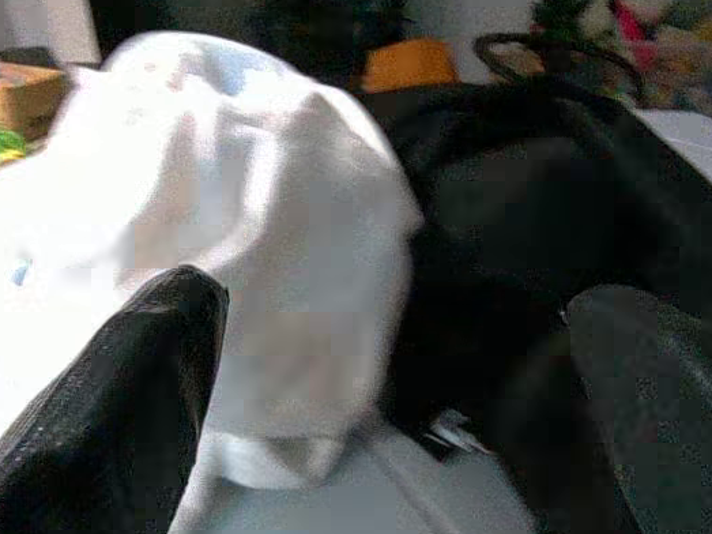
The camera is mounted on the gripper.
Compare the depth of the point at (189, 367) and the point at (379, 176); which is closer to the camera?
Answer: point at (189, 367)
What's the depth to the point at (587, 339) in meters? Leave out the unit.
Answer: 0.095
how far is it the point at (587, 339) to the point at (189, 367)
Give it in meters. Leave out the unit.
Answer: 0.066
Compare the depth of the point at (689, 495) and the point at (259, 467); which is closer to the camera?
Answer: point at (689, 495)
Give me the range from the camera to the point at (665, 527). Give it in meters. Leave out the unit.
Answer: 0.073
Between the point at (689, 495) and the point at (259, 467), what's the distance in meters? Leave out the unit.
Answer: 0.133
What's the distance between the point at (665, 527) and the point at (577, 300) in meters? Leave out the unit.
Answer: 0.039
